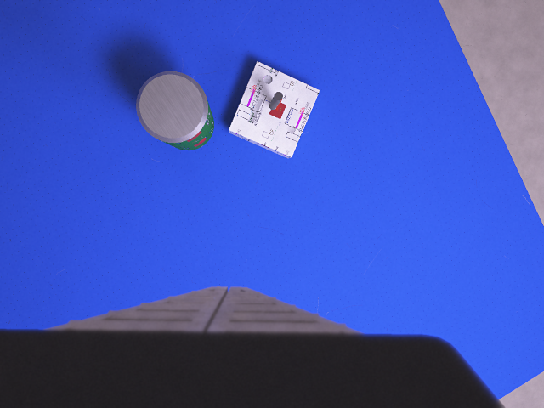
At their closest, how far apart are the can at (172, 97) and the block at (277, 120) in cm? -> 1.9 cm
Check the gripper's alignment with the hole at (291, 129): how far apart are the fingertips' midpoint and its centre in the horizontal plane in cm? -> 11.6 cm
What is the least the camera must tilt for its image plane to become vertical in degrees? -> 82°
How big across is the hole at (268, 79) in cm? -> 1.1 cm
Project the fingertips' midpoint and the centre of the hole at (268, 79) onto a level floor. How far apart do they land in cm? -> 15.6 cm
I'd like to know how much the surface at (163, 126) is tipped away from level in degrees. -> 0°
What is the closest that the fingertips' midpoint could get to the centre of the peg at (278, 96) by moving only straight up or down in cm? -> 12.9 cm
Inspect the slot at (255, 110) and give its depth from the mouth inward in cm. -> 0.5 cm
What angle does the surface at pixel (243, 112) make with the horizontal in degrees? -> 0°
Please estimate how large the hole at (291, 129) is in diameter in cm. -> 1.0 cm
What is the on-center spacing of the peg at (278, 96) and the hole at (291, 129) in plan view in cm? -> 3.5 cm
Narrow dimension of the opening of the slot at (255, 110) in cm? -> 0.7 cm
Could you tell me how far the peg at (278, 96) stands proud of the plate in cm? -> 5.7 cm
